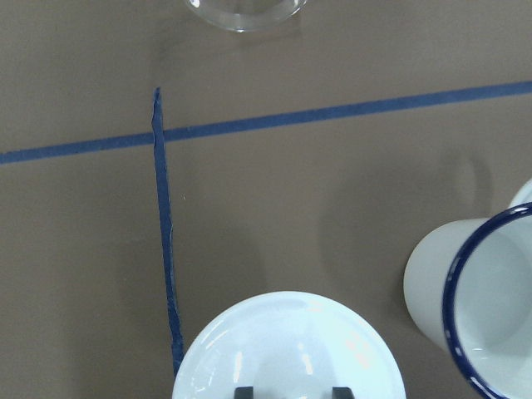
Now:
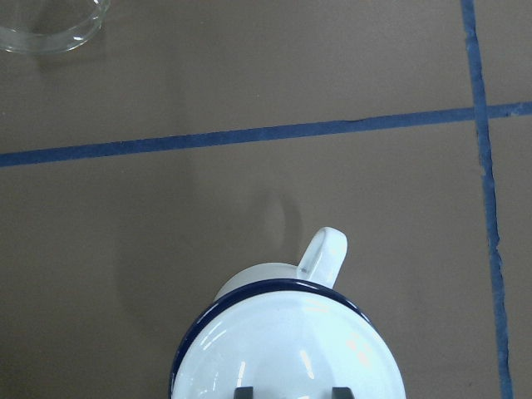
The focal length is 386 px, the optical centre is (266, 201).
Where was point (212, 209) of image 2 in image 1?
[403, 169]
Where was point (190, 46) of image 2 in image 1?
[379, 20]
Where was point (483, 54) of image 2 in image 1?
out of view
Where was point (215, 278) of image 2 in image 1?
[408, 236]
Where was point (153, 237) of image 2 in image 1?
[347, 196]
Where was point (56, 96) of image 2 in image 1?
[256, 69]
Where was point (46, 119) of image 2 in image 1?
[246, 90]
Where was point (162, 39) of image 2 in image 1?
[352, 15]
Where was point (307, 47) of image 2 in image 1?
[490, 16]
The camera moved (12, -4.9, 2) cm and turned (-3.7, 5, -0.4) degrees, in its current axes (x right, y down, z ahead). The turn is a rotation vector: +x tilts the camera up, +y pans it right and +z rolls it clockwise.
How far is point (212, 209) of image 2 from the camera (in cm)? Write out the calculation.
Match in image 1: (403, 169)
Lens distortion: small
With the camera's turn undone = (403, 169) rotated by (3.7, -5, 0.4) degrees = (367, 146)
Parallax in x = 367 - 212 = 155 px
Pixels from centre = 367 - 266 = 101 px
Depth = (focal length * move right - pixels from centre * move ahead) / parallax = (386 * 12 - 101 * 2) / 155 = (4632 - 202) / 155 = 4430 / 155 = 28.6 cm
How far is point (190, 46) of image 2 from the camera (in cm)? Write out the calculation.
Match in image 1: (379, 20)
Lens distortion: small
With the camera's turn undone = (379, 20) rotated by (3.7, -5, 0.4) degrees = (348, -6)
Parallax in x = 348 - 190 = 158 px
Pixels from centre = 348 - 266 = 82 px
Depth = (focal length * move right - pixels from centre * move ahead) / parallax = (386 * 12 - 82 * 2) / 158 = (4632 - 164) / 158 = 4468 / 158 = 28.3 cm
